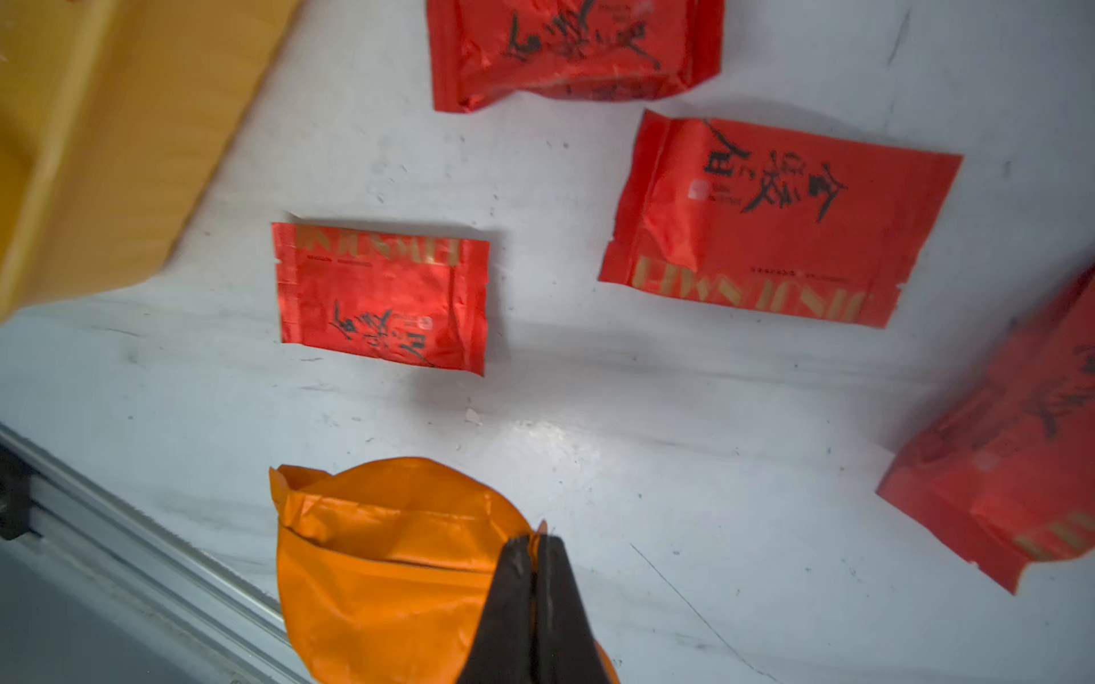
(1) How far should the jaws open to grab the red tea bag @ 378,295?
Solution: 5 cm
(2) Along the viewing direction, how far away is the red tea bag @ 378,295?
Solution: 17 cm
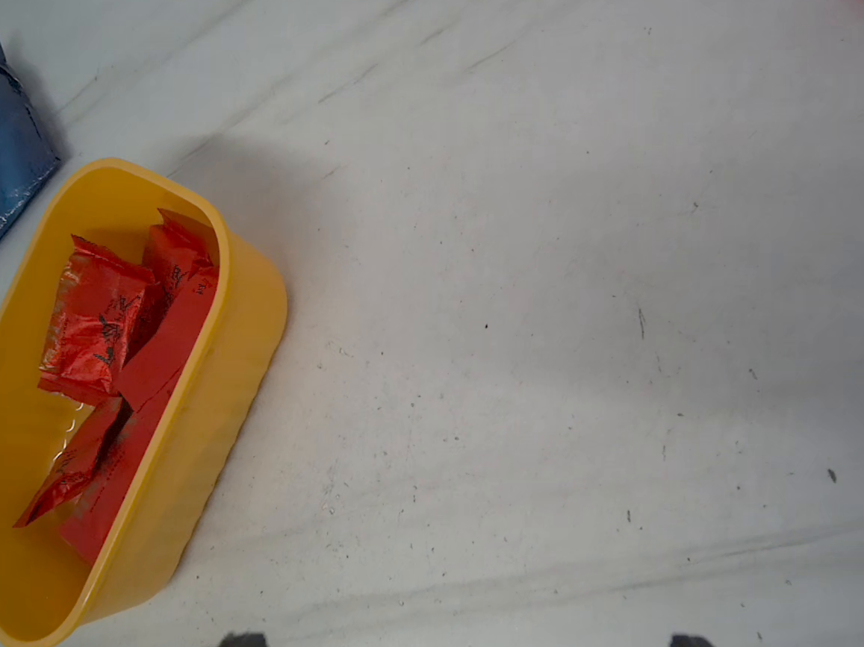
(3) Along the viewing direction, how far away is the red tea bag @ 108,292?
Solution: 30 cm
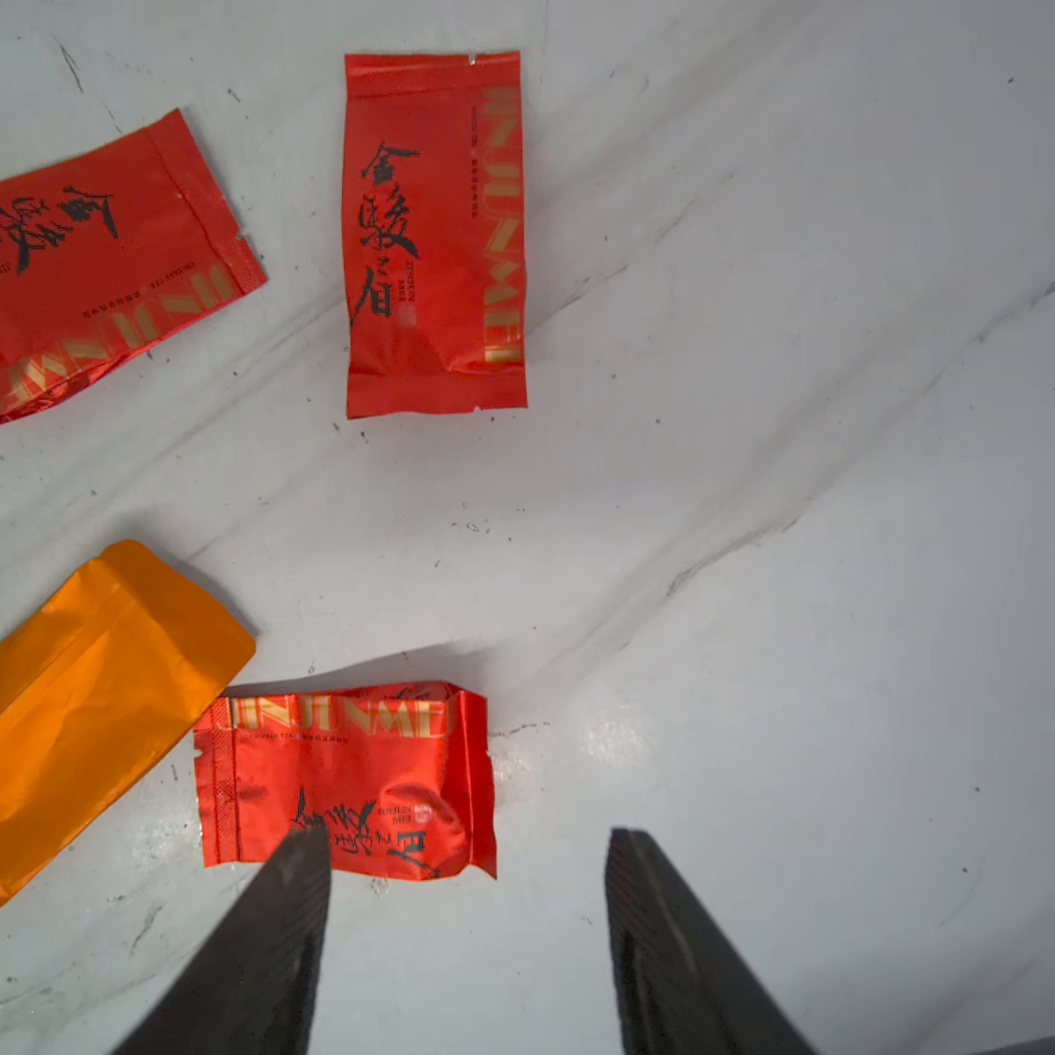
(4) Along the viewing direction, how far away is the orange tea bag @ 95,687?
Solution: 18 cm
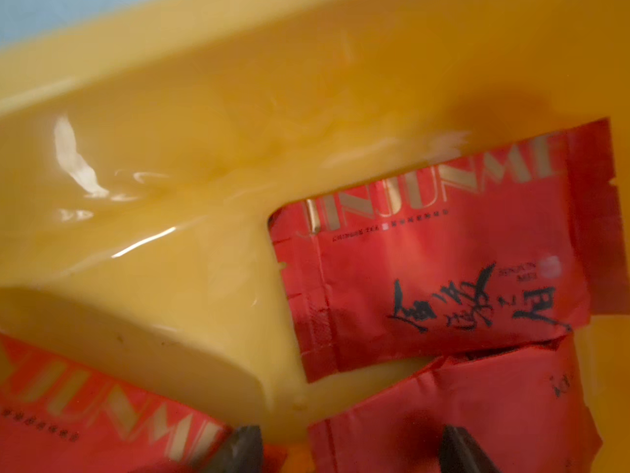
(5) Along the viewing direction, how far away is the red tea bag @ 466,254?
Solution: 9 cm
